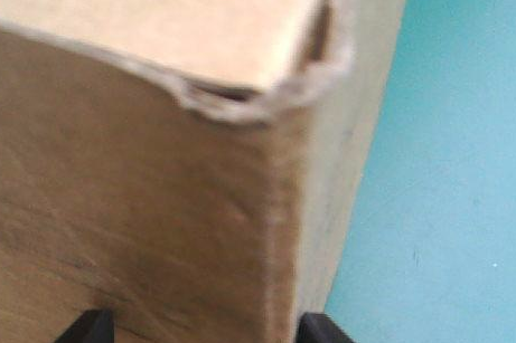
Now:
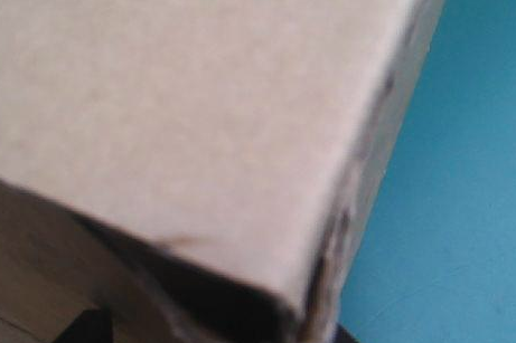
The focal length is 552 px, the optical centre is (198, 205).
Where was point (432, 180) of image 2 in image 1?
[408, 92]
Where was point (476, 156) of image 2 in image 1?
[446, 67]
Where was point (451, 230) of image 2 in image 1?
[429, 136]
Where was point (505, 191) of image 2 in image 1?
[474, 96]
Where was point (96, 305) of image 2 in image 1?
on the gripper
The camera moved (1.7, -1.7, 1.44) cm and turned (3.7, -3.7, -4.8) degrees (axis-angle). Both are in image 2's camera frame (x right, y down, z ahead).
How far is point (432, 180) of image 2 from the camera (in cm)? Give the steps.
Same point in image 1: (408, 92)
Lens distortion: small
With the camera's turn undone = (408, 92) rotated by (-3.7, 3.7, 4.8) degrees = (455, 146)
Parallax in y = 146 - 180 = -34 px
Pixels from centre = 146 - 205 = -59 px
Depth = (focal length · move down - pixels from centre · move ahead) / parallax = (552 · (-1.7) - (-59) · 1.44) / (-34) = (-938.4 - (-84.96)) / (-34) = -853.44 / (-34) = 25.1 cm
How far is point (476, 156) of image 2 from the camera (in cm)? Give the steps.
Same point in image 1: (446, 67)
Lens distortion: small
With the camera's turn undone = (446, 67) rotated by (-3.7, 3.7, 4.8) degrees = (496, 123)
Parallax in y = 123 - 156 = -33 px
Pixels from centre = 123 - 205 = -82 px
Depth = (focal length · move down - pixels from centre · move ahead) / parallax = (552 · (-1.7) - (-82) · 1.44) / (-33) = (-938.4 - (-118.08)) / (-33) = -820.32 / (-33) = 24.9 cm
